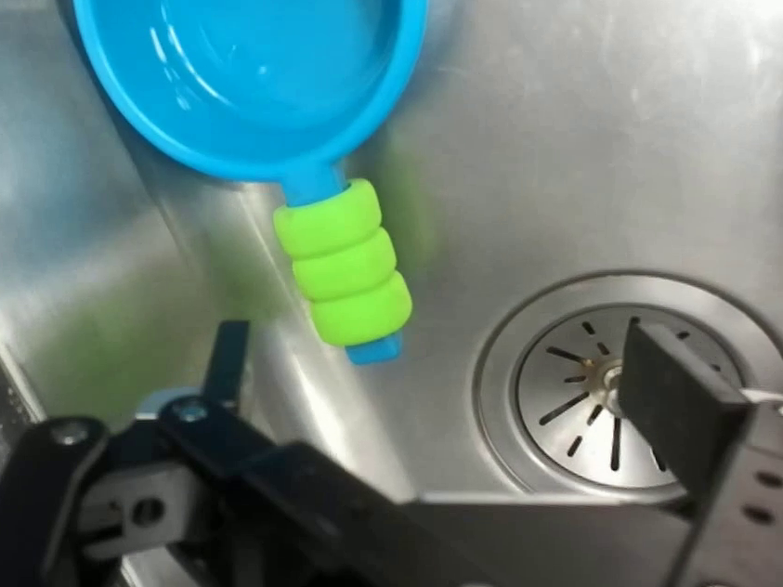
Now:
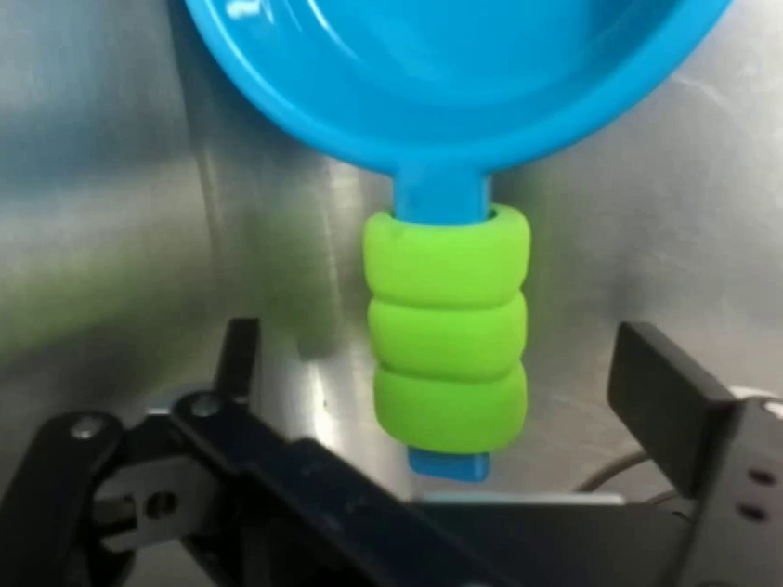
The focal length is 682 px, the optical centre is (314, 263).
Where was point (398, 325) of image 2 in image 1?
[310, 272]
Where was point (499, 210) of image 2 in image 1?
[352, 182]
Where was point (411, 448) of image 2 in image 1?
[346, 347]
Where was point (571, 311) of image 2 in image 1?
[432, 234]
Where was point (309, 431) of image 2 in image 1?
[291, 374]
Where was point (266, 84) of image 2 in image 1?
[185, 148]
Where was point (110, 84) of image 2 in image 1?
[88, 177]
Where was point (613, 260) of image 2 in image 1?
[445, 192]
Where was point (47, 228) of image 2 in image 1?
[78, 276]
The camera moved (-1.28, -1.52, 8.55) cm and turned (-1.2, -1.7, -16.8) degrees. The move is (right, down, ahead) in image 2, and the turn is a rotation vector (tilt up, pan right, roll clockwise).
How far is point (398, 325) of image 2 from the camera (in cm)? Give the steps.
Same point in image 1: (310, 272)
Lens distortion: small
Corrected for the turn = (310, 272) rotated by (1.2, 1.7, 16.8) degrees = (330, 259)
Shift in x = 330 - 398 = -68 px
Pixels from centre = 330 - 314 = 16 px
Depth = (focal length * move right - pixels from centre * move ahead) / shift = (682 * (-1.28) - 16 * 8.55) / (-68) = (-872.96 - 136.8) / (-68) = -1009.76 / (-68) = 14.8 cm
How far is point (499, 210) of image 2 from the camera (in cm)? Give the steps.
Same point in image 1: (352, 182)
Lens distortion: small
Corrected for the turn = (352, 182) rotated by (1.2, 1.7, 16.8) degrees = (396, 185)
Shift in x = 396 - 499 = -103 px
Pixels from centre = 396 - 314 = 82 px
Depth = (focal length * move right - pixels from centre * move ahead) / shift = (682 * (-1.28) - 82 * 8.55) / (-103) = (-872.96 - 701.1) / (-103) = -1574.06 / (-103) = 15.3 cm
